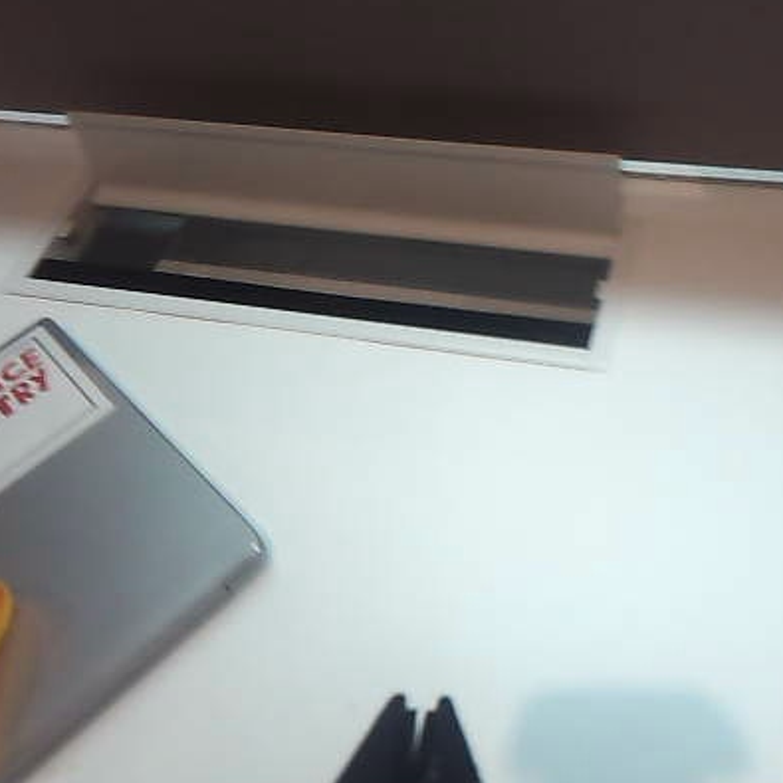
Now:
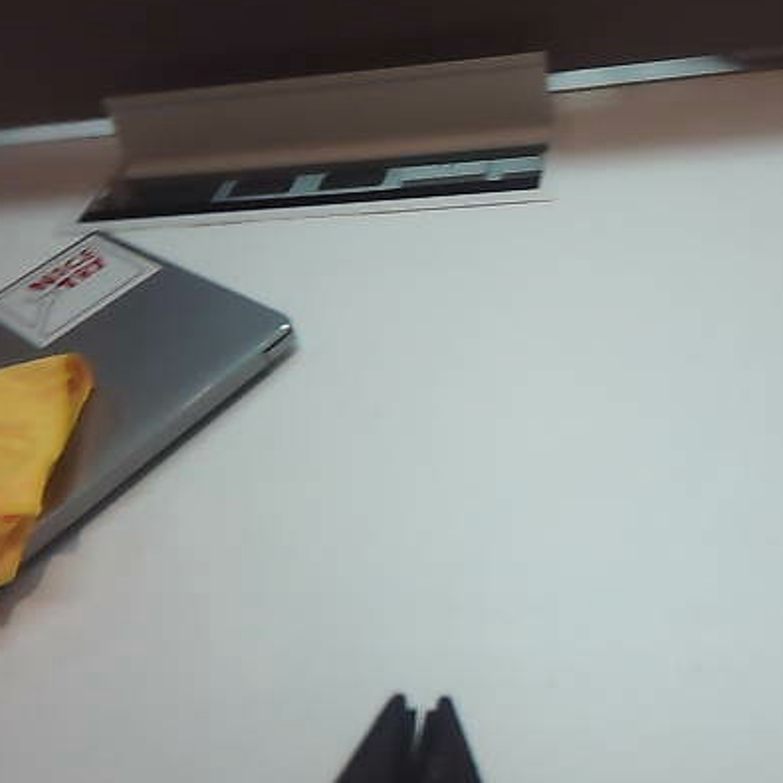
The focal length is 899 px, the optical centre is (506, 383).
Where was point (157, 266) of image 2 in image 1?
[111, 404]
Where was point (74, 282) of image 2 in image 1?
[10, 407]
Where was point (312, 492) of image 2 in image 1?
out of view
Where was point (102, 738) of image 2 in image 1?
out of view
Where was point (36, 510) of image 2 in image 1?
out of view
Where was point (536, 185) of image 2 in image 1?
[588, 343]
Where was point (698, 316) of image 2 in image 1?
[772, 630]
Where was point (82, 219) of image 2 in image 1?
[36, 271]
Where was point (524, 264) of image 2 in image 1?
[560, 480]
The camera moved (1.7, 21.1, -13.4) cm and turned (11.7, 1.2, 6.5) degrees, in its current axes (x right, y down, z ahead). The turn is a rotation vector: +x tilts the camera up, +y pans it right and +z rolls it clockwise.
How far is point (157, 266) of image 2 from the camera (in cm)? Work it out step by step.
Match in image 1: (111, 404)
Lens distortion: small
Without the rotation = (111, 404) rotated by (-11.7, -1.2, -6.5) degrees = (91, 640)
Parallax in y = 640 - 266 = 374 px
Pixels from centre = 640 - 383 = 257 px
Depth = (focal length * move down - pixels from centre * move ahead) / parallax = (899 * 21.1 - 257 * (-13.4)) / 374 = (18968.9 - (-3443.8)) / 374 = 22412.7 / 374 = 59.9 cm
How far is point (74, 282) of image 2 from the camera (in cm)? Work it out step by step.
Match in image 1: (10, 407)
Lens distortion: small
Without the rotation = (10, 407) rotated by (-11.7, -1.2, -6.5) degrees = (-15, 656)
Parallax in y = 656 - 282 = 374 px
Pixels from centre = 656 - 383 = 273 px
Depth = (focal length * move down - pixels from centre * move ahead) / parallax = (899 * 21.1 - 273 * (-13.4)) / 374 = (18968.9 - (-3658.2)) / 374 = 22627.1 / 374 = 60.5 cm
